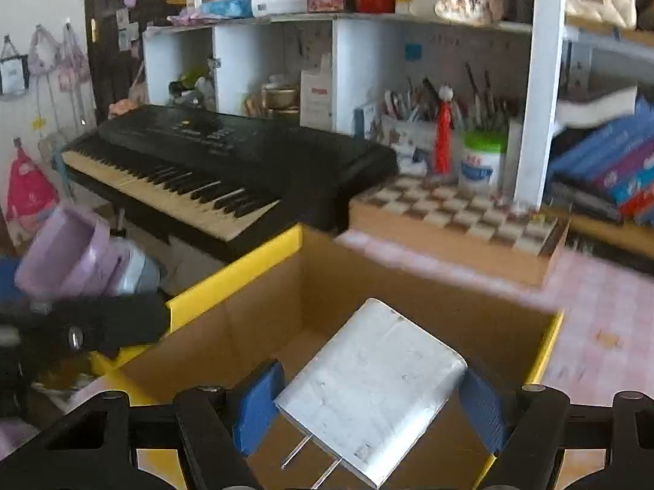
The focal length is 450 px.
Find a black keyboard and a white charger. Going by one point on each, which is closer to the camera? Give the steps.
Black keyboard: pixel (218, 163), depth ~ 79.1 cm
White charger: pixel (371, 393), depth ~ 12.2 cm
Depths: 12.2 < 79.1
Closer: white charger
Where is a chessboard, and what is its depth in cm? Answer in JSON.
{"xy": [461, 213], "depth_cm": 59.1}
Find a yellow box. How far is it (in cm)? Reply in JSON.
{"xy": [551, 342], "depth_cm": 26.7}
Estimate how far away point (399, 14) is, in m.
0.674
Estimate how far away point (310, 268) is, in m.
0.401
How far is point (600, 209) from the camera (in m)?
0.604
